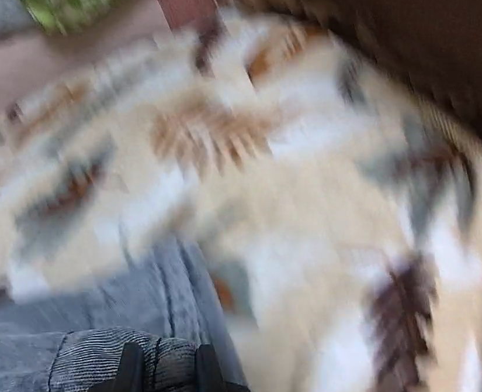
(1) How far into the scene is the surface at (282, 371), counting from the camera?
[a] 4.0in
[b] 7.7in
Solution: [b] 7.7in
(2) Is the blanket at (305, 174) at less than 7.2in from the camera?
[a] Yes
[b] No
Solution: [b] No
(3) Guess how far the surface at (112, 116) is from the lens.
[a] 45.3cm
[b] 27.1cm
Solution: [a] 45.3cm
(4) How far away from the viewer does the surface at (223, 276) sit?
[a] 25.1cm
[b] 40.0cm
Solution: [a] 25.1cm
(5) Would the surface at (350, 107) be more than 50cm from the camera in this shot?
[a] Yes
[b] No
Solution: [b] No
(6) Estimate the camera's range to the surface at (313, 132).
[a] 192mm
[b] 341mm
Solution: [b] 341mm
